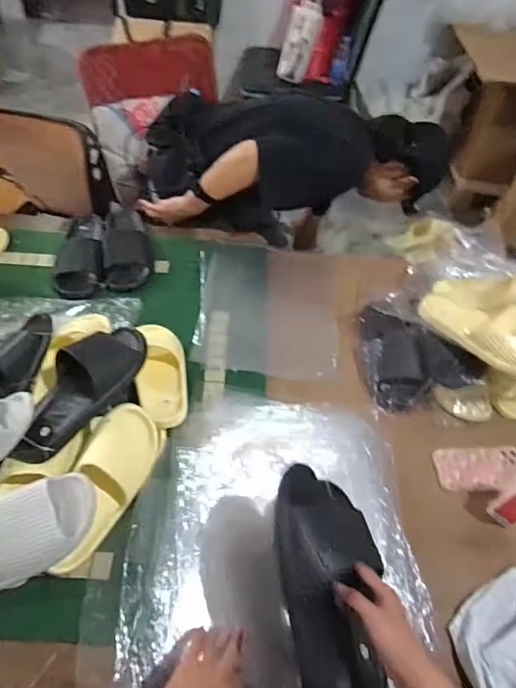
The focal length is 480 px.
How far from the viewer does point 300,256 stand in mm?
1148

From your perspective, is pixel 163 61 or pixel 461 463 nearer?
pixel 461 463

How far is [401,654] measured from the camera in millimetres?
485

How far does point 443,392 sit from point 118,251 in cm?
71.1

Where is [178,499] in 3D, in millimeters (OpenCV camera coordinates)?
(-119, 234, 697)

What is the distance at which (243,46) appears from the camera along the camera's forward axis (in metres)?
2.121

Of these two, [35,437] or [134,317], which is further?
[134,317]

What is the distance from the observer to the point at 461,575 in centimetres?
78.2

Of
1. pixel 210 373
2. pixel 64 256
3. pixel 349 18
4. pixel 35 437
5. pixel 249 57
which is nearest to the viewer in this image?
pixel 35 437

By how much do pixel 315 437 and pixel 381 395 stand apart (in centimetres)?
16.2

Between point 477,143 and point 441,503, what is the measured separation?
1.663m

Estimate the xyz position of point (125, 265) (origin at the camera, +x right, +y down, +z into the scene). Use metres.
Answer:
(-0.281, -0.164, 1.010)

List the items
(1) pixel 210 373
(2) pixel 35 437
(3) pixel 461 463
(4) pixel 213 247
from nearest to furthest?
(2) pixel 35 437 → (3) pixel 461 463 → (1) pixel 210 373 → (4) pixel 213 247

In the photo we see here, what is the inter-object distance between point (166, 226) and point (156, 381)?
43.5 cm

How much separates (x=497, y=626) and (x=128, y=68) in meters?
1.590

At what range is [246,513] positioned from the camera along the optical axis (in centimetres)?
72.6

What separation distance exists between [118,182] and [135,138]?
0.138m

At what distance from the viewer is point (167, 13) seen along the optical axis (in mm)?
2057

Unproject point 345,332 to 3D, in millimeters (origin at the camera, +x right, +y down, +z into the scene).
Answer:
(182, -22, 1002)

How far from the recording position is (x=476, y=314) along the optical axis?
0.857 m

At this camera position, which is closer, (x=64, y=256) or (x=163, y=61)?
(x=64, y=256)

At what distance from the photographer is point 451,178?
2.077m

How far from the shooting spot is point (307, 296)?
1.085 meters
